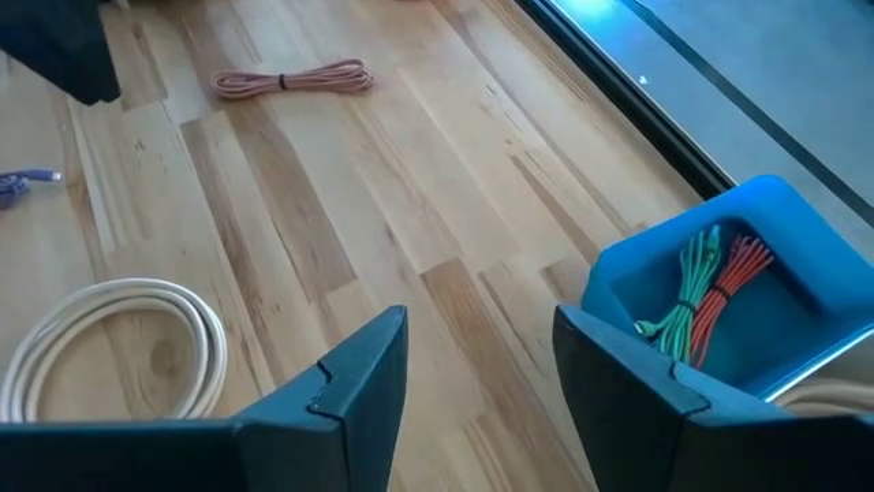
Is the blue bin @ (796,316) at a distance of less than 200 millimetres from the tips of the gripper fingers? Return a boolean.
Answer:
false
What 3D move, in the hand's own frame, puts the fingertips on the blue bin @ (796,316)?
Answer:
right by 278 millimetres / down by 124 millimetres / forward by 223 millimetres
